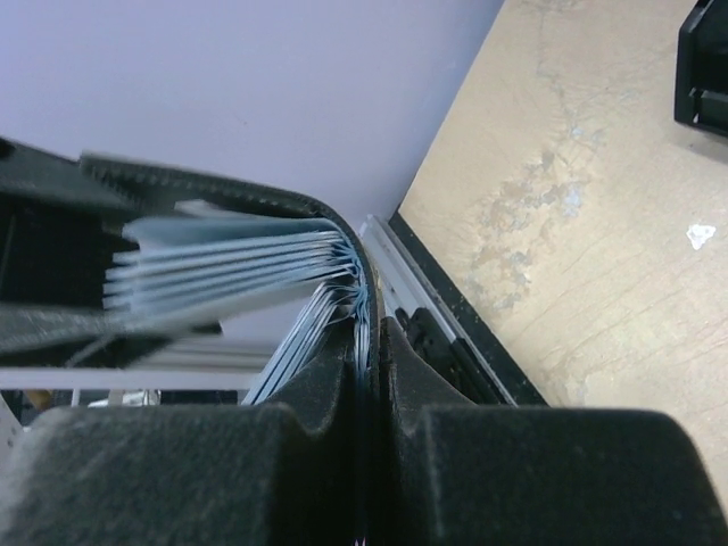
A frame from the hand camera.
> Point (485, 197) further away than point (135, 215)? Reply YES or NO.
YES
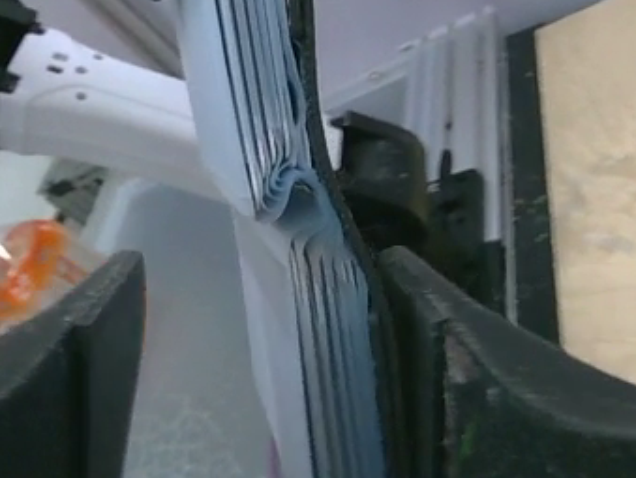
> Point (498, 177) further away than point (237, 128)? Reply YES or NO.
YES
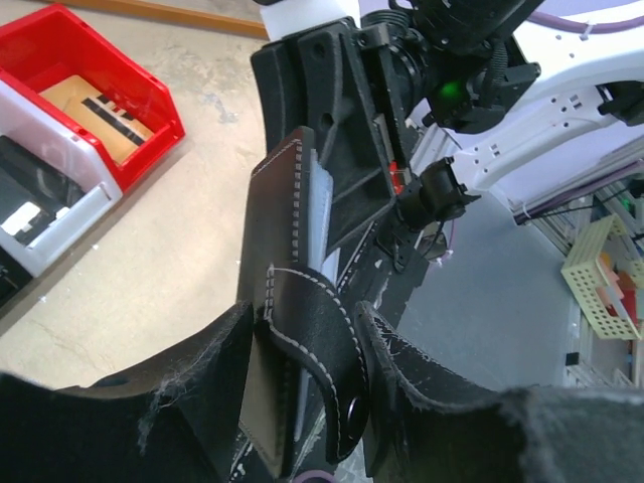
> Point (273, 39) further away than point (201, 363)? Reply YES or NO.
YES
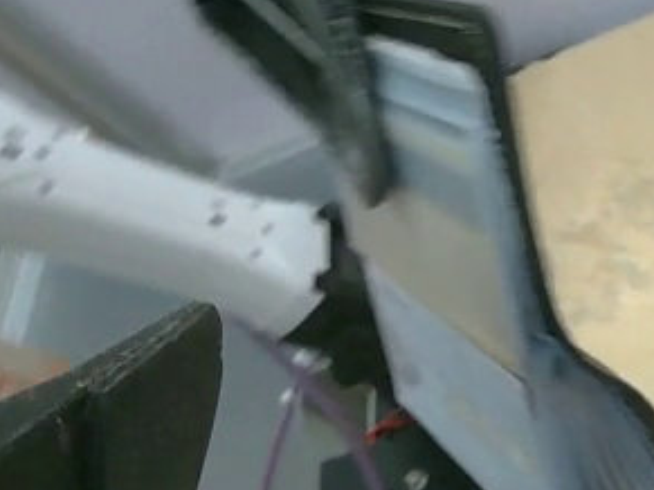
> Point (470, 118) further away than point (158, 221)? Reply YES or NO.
NO
